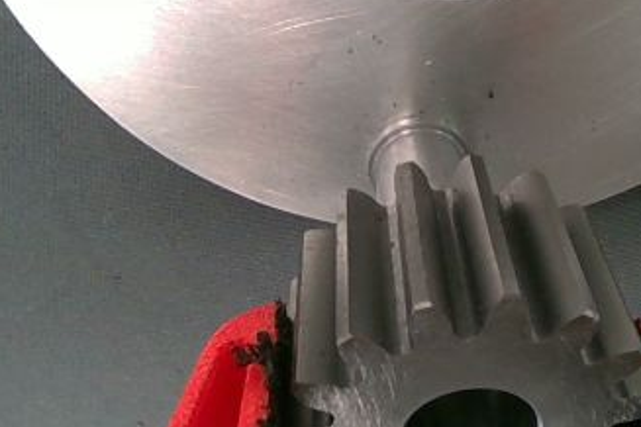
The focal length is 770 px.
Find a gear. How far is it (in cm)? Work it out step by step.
Location: (471, 359)
Endpoints: (296, 350), (639, 339)
Size in the image = sqrt((639 - 296)**2 + (350 - 339)**2) = 343 px
True size ~ 3.5 cm
Depth = focal length * true size / size in the image = 770 * 3.5 / 343 = 7.9 cm
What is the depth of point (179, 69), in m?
0.117
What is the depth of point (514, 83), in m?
0.120
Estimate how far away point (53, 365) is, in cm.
15.5
